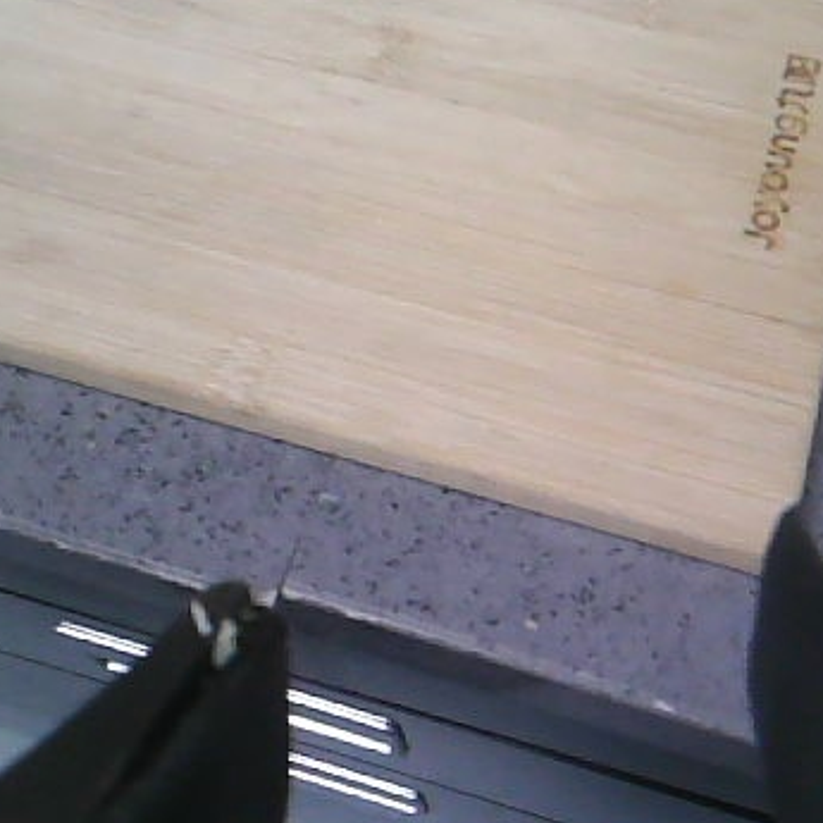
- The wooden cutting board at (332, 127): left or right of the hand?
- Left
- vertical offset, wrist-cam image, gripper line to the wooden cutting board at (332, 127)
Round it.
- 1cm up
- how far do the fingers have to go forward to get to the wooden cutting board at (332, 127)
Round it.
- 24cm
